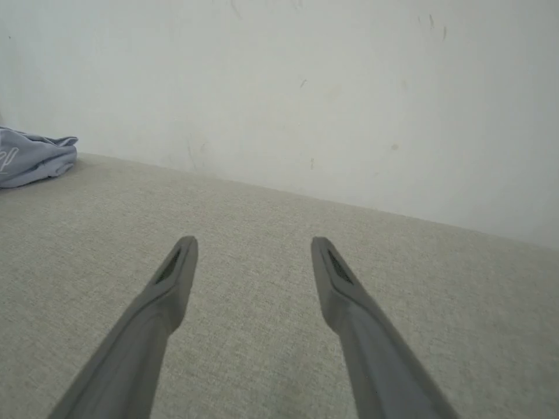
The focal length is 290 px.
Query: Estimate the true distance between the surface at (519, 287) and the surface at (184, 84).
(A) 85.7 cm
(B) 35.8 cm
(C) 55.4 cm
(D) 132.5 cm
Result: C
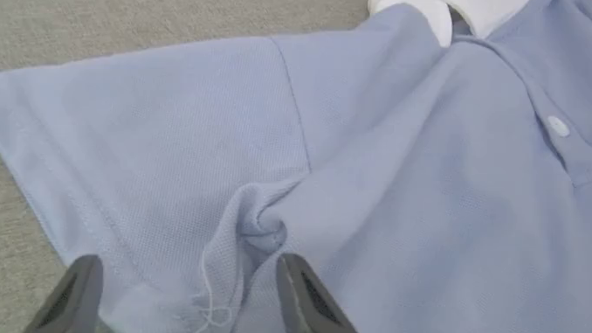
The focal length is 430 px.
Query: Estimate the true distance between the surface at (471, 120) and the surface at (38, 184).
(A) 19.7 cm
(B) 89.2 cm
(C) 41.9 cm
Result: A
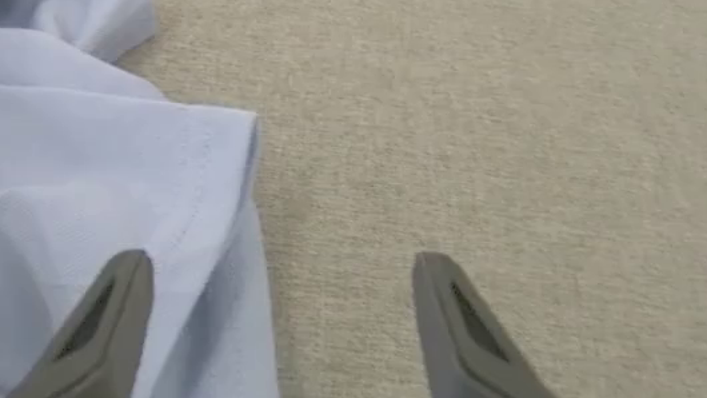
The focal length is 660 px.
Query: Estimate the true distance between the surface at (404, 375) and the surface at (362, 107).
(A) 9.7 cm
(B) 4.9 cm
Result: A
